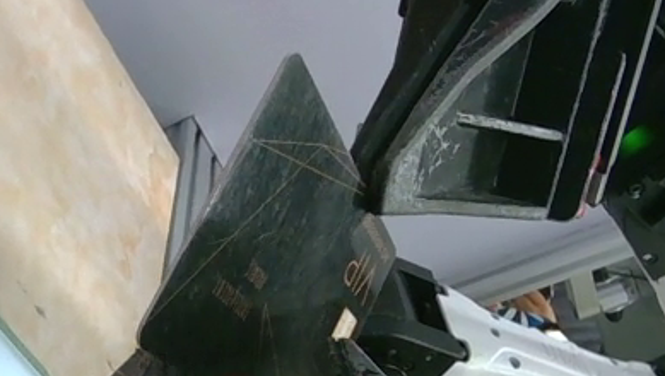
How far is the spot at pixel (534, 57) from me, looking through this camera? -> 22 cm
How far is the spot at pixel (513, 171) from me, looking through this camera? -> 22 cm
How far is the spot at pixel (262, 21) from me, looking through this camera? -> 63 cm
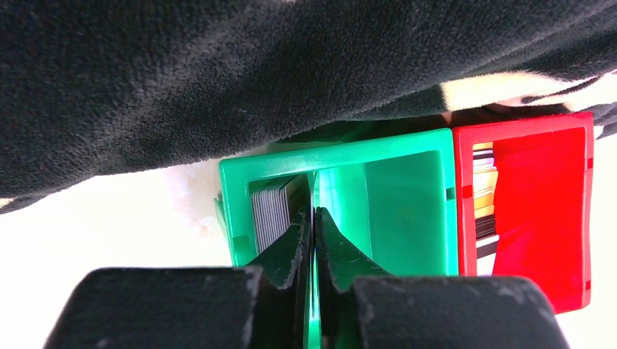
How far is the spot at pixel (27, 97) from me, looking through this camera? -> 7 cm
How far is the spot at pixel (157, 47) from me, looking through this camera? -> 6 cm
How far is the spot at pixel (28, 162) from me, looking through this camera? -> 9 cm
